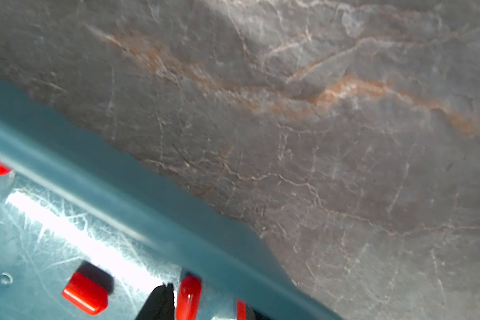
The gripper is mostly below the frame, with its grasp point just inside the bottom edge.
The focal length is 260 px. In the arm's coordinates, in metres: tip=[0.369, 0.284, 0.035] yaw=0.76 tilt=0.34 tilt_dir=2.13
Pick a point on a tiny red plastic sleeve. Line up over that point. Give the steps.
Tiny red plastic sleeve: pixel (85, 294)
Spot straight below the gripper: (207, 270)
Error right in the picture: about -0.050 m
Error up in the picture: about -0.003 m
Picture right, in the arm's axes = (cos(yaw), sin(yaw)) = (cos(0.76), sin(0.76)) = (0.725, 0.689)
Picture up, in the arm's axes = (-sin(yaw), cos(yaw)) = (-0.689, 0.725)
Move = error right * picture right + error up * picture up = -0.050 * (0.725, 0.689) + (-0.003) * (-0.689, 0.725) = (-0.034, -0.037) m
Goal = tip + move = (0.369, 0.284) + (-0.034, -0.037) = (0.335, 0.247) m
Distance to move = sqrt((-0.034)^2 + (-0.037)^2) = 0.050 m
Already lined up (within 0.02 m)? 0.050 >= 0.02, so no
